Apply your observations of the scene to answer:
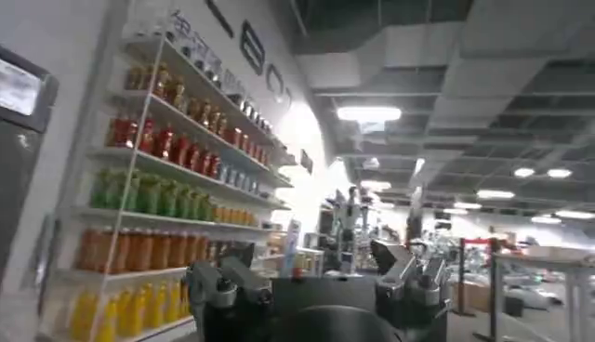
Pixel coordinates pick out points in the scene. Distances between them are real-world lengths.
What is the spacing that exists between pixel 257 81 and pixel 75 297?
300.6cm

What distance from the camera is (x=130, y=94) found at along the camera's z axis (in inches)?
59.10

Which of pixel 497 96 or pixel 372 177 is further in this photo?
pixel 372 177

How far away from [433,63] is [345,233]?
11.452 feet

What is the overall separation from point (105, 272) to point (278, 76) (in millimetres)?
3706

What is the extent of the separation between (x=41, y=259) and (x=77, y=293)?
21.8 centimetres

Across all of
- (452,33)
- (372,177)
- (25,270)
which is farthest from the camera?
(372,177)

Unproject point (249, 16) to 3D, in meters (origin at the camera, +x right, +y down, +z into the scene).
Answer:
(-0.589, -1.834, 3.495)

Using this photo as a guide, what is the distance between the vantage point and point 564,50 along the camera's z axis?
4.096 metres

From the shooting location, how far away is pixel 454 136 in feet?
24.005

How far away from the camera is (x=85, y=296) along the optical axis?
4.310ft

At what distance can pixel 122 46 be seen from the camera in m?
1.605

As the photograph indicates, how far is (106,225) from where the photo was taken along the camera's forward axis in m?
1.419

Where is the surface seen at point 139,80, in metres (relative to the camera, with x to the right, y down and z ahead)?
(-0.848, -0.508, 1.608)

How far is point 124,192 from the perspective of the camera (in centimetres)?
140.9

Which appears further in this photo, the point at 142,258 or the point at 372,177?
the point at 372,177

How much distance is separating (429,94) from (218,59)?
4.385 m

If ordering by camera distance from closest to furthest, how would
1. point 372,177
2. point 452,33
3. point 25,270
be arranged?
point 25,270 < point 452,33 < point 372,177

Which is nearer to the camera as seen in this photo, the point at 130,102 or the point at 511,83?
the point at 130,102

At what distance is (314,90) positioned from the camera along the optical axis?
6.248 m

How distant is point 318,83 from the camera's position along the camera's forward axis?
5908 millimetres

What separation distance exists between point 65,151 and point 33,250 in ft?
1.504

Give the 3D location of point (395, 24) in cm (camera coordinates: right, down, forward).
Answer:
(142.0, -229.2, 460.4)
